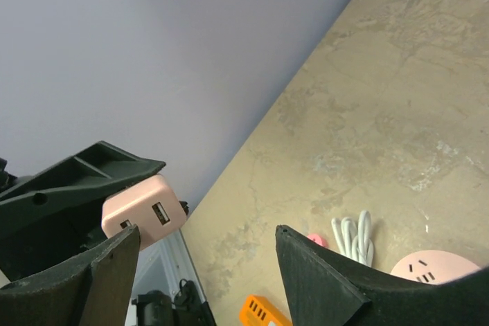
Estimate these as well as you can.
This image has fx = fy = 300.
The small pink plug @ (x=312, y=236) is positioned to the gripper's right.
